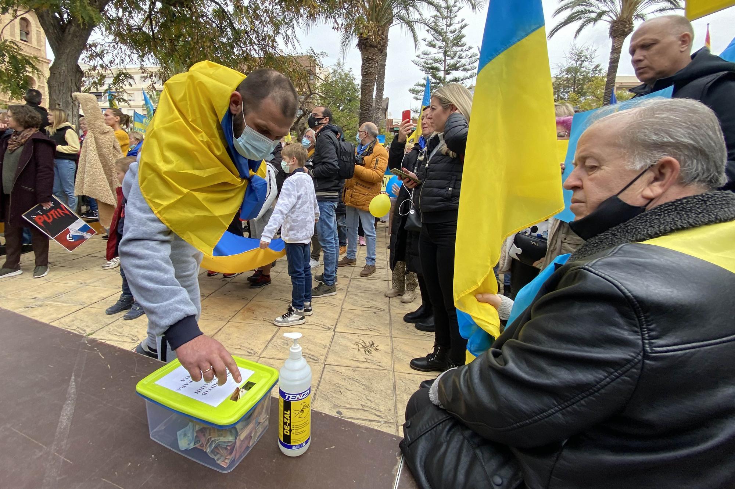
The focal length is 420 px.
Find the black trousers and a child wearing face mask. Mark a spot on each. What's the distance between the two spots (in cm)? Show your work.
Black trousers: at (442, 285), depth ≈ 205.4 cm
Child wearing face mask: at (295, 233), depth ≈ 270.9 cm
Gap in the image plane ≈ 86.9 cm
Depth gap = 270.9 − 205.4 = 65.5 cm
Straight-line distance = √(gap in the image plane² + depth gap²) = √(86.9² + 65.5²) = 108.8 cm
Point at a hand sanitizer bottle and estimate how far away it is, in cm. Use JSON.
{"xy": [294, 402], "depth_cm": 92.9}
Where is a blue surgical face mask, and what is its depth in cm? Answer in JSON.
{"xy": [253, 143], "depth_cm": 118.9}
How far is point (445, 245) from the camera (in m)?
2.023
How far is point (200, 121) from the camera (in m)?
1.121
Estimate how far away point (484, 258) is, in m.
1.187
